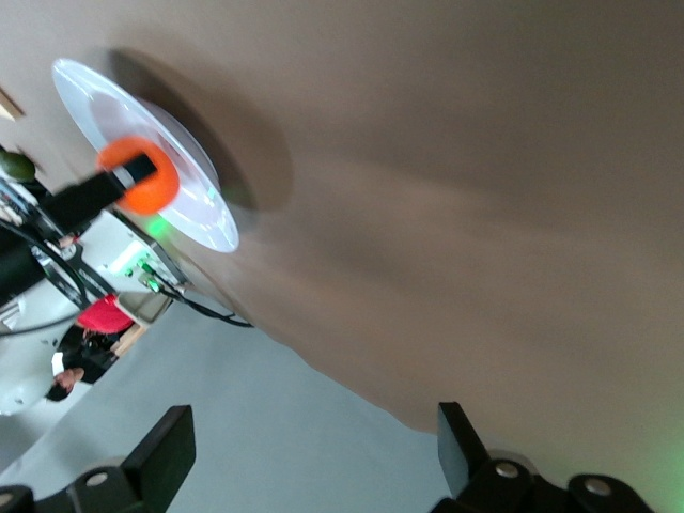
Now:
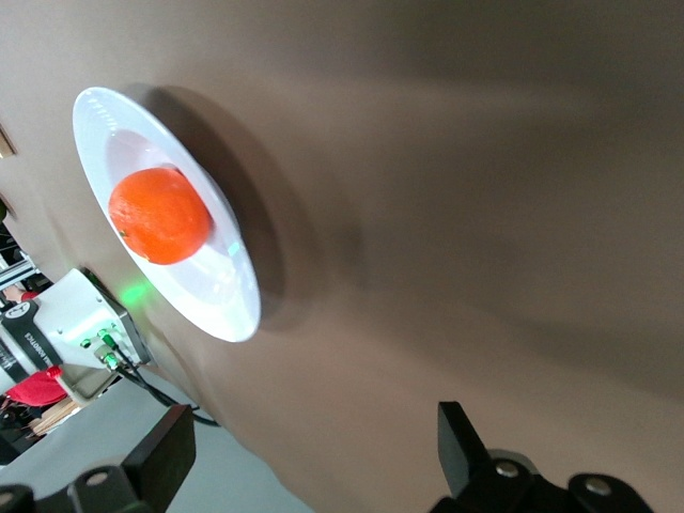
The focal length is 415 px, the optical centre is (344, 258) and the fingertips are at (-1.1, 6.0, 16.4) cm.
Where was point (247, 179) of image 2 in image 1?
[201, 118]
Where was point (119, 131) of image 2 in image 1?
[94, 94]
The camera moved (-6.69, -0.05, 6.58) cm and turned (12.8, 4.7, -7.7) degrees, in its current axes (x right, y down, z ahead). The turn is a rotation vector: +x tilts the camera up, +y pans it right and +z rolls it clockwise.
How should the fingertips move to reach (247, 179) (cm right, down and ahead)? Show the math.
In image 1: (201, 118)
Lens distortion: small
Corrected for the turn = (201, 118) rotated by (-12.8, -4.7, 7.7) degrees = (184, 193)
Shift in x = 184 - 247 = -63 px
Pixels from centre = 184 - 344 = -160 px
Depth = (focal length * move right - pixels from centre * move ahead) / shift = (415 * (-6.69) - (-160) * 6.58) / (-63) = (-2776.35 - (-1052.8)) / (-63) = -1723.55 / (-63) = 27.4 cm
Right of the camera = (x - centre x) * depth / focal length = (247 - 344) * 27.4 / 415 = -6.4 cm
Down from the camera = (y - centre y) * depth / focal length = (179 - 258) * 27.4 / 415 = -5.2 cm
From the fingertips = (right, down, depth) - fingertips = (-6.4, -5.2, 27.4) - (-1.1, 6.0, 16.4) = (-5.3, -11.2, 11.0) cm
Would closing now pinch that exact spot? no
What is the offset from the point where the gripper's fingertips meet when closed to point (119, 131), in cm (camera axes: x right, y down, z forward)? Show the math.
In image 1: (94, 94)
Lens distortion: small
Corrected for the turn = (94, 94) rotated by (-12.8, -4.7, 7.7) degrees = (83, 156)
Shift in x = 83 - 119 = -36 px
Pixels from centre = 83 - 344 = -261 px
Depth = (focal length * move right - pixels from centre * move ahead) / shift = (415 * (-6.69) - (-261) * 6.58) / (-36) = (-2776.35 - (-1717.38)) / (-36) = -1058.97 / (-36) = 29.4 cm
Right of the camera ≈ -16.1 cm
Down from the camera ≈ -9.0 cm
From the fingertips = (right, down, depth) - fingertips = (-16.1, -9.0, 29.4) - (-1.1, 6.0, 16.4) = (-15.0, -15.0, 13.0) cm
Would closing now pinch that exact spot? no
